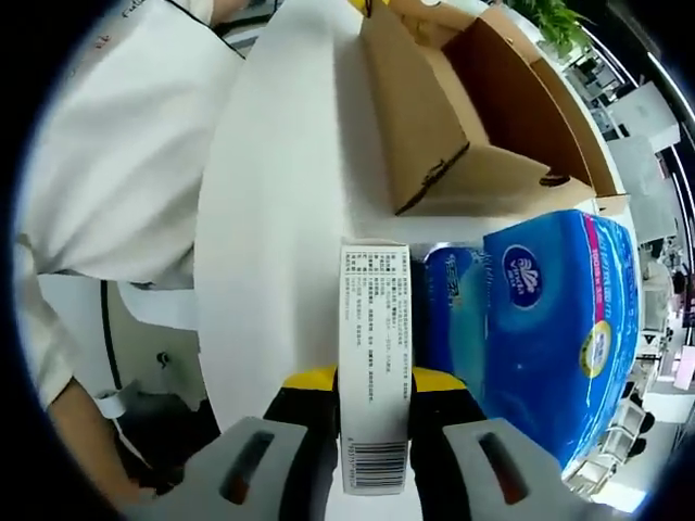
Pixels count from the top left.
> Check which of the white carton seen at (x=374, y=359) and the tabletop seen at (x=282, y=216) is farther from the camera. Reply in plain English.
That would be the tabletop.
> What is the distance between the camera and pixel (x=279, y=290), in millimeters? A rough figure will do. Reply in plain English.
It's about 142 millimeters away.
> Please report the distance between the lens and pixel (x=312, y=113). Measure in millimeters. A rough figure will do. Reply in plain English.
About 163 millimeters.
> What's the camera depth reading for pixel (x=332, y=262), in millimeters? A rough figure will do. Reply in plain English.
Looks like 152 millimeters.
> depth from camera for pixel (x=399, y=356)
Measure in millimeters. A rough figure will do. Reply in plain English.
78 millimeters.
